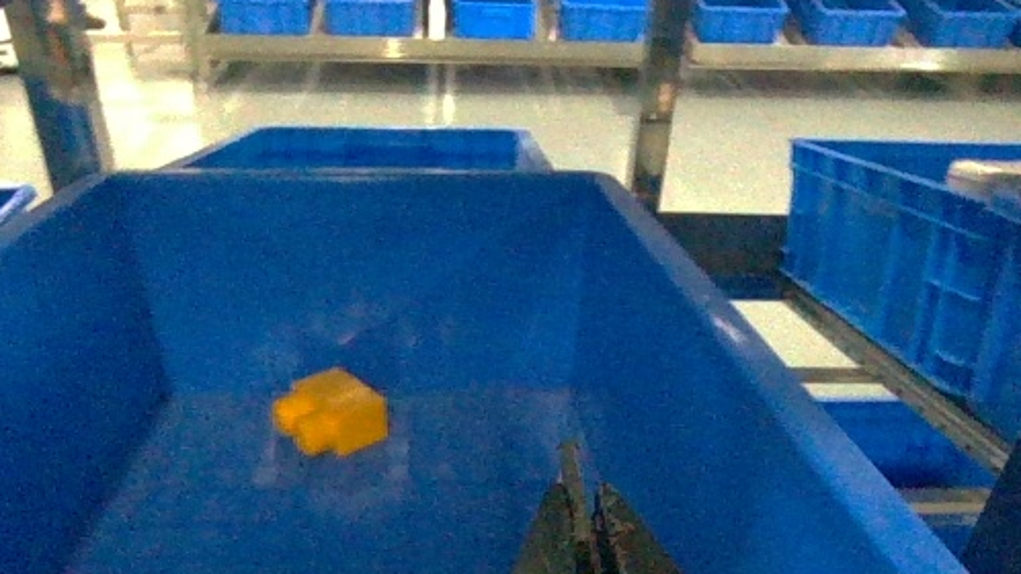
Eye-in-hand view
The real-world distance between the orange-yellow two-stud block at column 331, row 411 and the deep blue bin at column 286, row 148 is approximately 511mm.
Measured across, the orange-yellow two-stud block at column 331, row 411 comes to 70mm.
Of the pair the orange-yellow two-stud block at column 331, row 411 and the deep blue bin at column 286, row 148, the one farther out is the deep blue bin.
